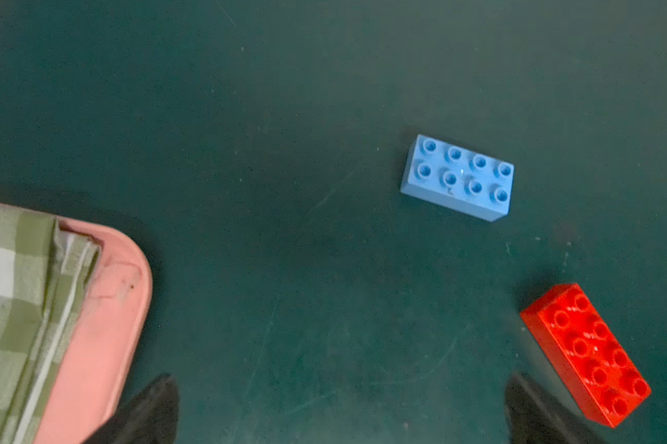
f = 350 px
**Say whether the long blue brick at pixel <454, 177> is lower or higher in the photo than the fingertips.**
In the photo, the long blue brick at pixel <454, 177> appears higher than the fingertips.

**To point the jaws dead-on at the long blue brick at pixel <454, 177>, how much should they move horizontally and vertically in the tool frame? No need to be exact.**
That's 7 centimeters right and 1 centimeter up.

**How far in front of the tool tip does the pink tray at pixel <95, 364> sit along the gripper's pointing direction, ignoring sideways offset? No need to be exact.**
6 centimeters.

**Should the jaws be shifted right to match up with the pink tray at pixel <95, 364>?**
no

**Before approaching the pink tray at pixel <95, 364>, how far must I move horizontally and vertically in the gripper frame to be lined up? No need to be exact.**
It's 13 centimeters left and 6 centimeters down.

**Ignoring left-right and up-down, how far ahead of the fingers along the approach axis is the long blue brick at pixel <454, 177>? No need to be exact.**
The long blue brick at pixel <454, 177>: 13 centimeters.

